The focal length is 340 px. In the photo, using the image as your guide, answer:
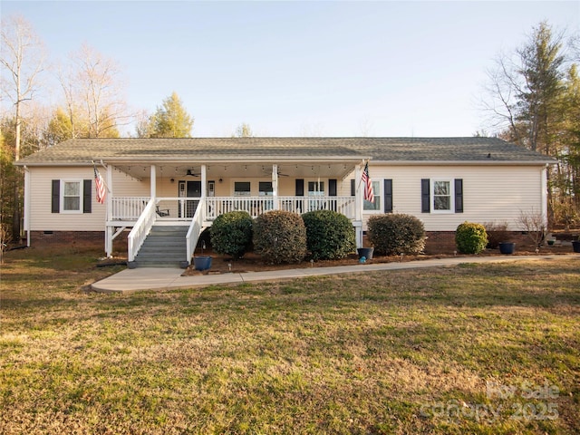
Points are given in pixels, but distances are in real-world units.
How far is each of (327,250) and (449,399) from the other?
733 cm

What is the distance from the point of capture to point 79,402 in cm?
285

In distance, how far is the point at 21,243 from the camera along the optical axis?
15453 millimetres

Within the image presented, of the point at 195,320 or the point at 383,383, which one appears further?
the point at 195,320

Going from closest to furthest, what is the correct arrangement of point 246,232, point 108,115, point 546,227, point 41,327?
point 41,327, point 246,232, point 546,227, point 108,115

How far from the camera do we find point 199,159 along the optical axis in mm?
11734

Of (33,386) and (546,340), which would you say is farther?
(546,340)

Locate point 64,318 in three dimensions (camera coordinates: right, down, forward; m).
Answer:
(-3.47, 1.56, 5.23)

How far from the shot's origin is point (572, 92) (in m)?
21.4

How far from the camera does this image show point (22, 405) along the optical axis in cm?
283

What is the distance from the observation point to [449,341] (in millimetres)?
4070

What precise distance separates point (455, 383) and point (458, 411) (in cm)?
45

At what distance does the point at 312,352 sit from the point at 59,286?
6.41 meters

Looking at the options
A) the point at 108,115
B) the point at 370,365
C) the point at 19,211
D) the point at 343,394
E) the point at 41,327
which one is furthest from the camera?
the point at 108,115

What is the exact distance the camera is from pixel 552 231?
17.2 meters

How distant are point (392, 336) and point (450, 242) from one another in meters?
11.5

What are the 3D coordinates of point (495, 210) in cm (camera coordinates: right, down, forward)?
(879, -29, 1453)

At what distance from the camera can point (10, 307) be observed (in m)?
5.86

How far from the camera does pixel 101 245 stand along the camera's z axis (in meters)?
14.2

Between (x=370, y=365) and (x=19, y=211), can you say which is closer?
(x=370, y=365)

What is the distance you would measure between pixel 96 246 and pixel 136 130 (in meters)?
21.3

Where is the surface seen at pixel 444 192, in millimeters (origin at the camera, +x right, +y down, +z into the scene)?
(6691, -1079, 14695)

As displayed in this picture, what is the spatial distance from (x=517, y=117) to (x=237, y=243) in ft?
77.7
